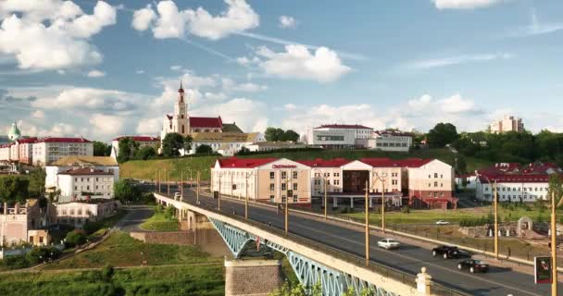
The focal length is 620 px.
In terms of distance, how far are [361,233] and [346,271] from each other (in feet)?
59.9

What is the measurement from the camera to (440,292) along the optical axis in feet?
85.9

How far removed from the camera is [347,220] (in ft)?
196

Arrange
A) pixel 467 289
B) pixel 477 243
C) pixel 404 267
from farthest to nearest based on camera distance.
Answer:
pixel 477 243, pixel 404 267, pixel 467 289

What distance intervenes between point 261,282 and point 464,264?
23.5 metres

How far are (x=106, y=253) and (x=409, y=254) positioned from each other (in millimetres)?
49905

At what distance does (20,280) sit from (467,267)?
54102 millimetres

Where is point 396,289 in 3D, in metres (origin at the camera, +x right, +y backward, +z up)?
(5.22, -27.95, -6.39)

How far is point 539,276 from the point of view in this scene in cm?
2241

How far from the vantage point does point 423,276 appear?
2570 centimetres

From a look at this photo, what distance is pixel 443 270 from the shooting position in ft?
113

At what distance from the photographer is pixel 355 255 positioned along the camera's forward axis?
38.5m

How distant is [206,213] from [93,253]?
18830 millimetres

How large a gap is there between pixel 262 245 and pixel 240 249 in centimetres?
241

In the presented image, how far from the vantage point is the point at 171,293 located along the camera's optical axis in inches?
2625

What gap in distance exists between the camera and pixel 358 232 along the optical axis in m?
51.6

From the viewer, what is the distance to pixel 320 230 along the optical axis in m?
52.7

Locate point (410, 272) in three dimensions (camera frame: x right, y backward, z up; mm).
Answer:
(7098, -33938, -6844)

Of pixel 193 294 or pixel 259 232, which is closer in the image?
pixel 259 232

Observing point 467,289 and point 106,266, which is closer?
point 467,289

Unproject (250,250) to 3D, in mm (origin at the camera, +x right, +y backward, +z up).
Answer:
(-2913, -58000, -9609)

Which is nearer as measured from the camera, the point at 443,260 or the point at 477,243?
the point at 443,260

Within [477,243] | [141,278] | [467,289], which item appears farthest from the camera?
[141,278]
